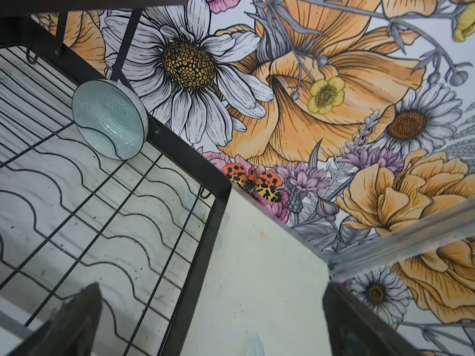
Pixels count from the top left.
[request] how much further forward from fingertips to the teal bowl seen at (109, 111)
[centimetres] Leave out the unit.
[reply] 28
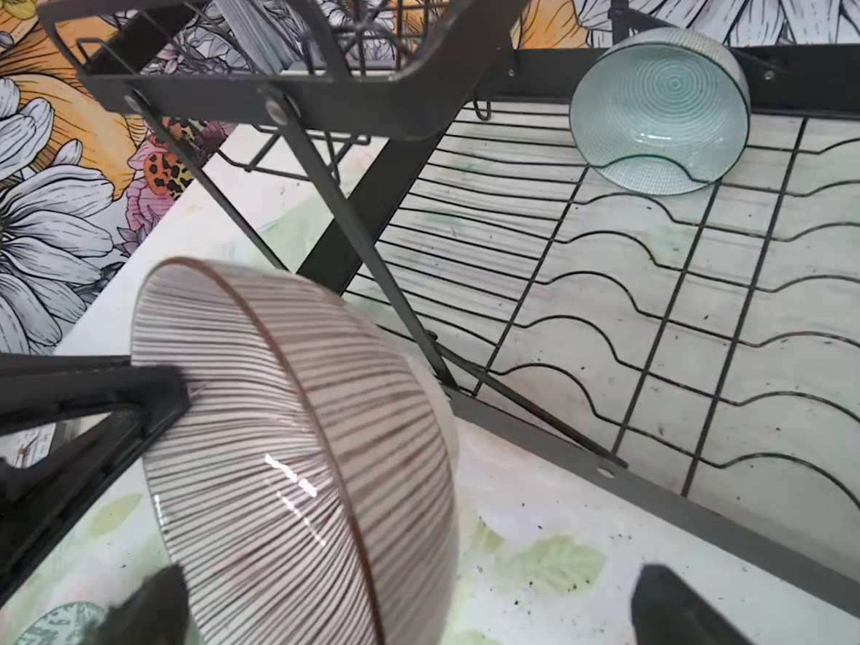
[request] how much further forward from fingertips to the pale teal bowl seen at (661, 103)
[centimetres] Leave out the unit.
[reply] 30
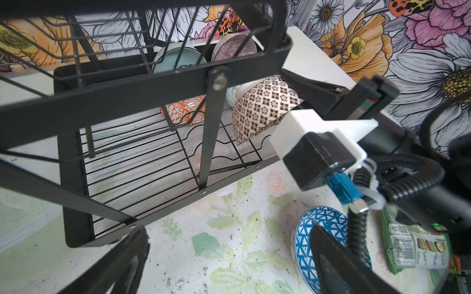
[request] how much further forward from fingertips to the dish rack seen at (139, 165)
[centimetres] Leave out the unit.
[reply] 18
